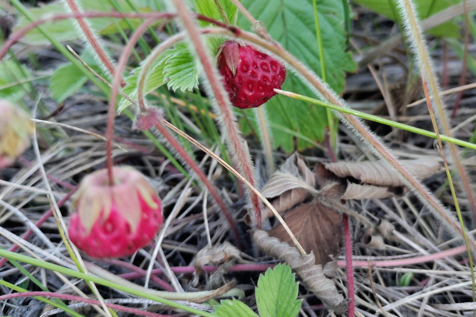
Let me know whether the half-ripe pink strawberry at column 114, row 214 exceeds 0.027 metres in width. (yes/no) No.
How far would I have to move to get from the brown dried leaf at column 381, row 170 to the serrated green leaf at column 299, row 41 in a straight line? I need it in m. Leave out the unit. 0.041
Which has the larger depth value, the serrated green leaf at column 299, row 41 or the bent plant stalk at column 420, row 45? serrated green leaf
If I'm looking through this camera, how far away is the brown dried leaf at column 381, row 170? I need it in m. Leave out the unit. 0.126
